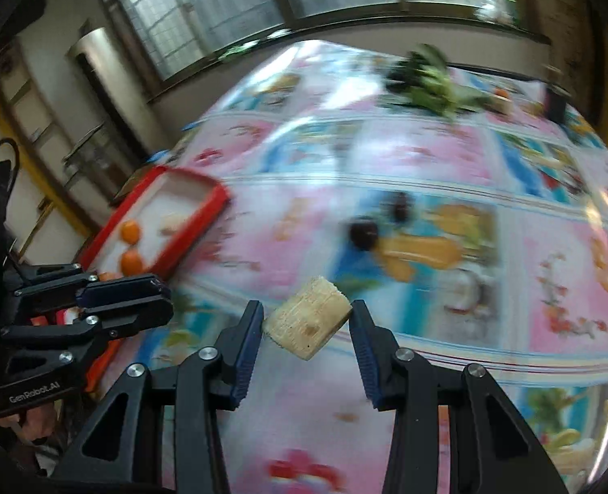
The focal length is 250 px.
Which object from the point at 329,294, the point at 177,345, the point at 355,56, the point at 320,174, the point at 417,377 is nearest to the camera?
the point at 417,377

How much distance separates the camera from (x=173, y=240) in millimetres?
221

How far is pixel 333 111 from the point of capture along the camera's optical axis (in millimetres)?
348

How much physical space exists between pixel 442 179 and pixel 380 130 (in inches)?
4.64

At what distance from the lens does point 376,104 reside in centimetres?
32.8

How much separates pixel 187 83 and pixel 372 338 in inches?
75.24

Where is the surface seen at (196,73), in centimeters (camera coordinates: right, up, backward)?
(-72.6, 116.4, -126.2)

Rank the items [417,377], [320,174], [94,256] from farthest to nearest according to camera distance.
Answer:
[94,256] → [320,174] → [417,377]

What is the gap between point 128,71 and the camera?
1201 millimetres

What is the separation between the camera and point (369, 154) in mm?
253

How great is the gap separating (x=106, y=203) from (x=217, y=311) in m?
2.157

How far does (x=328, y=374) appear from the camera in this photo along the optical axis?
0.138 m

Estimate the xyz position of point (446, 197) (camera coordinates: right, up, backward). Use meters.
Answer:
(0.124, 0.043, -0.188)

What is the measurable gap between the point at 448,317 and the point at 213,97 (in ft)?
5.861

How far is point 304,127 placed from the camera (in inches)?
13.34

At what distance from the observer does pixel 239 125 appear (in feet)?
1.231

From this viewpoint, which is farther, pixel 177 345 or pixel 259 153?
pixel 259 153

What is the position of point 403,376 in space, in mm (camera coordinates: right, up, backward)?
(33, -43, -70)

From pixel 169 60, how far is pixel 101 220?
1.461m

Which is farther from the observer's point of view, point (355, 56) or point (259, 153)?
point (355, 56)

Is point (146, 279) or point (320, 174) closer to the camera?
point (146, 279)

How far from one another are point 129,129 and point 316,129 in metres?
1.801

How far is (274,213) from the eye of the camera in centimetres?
24.1
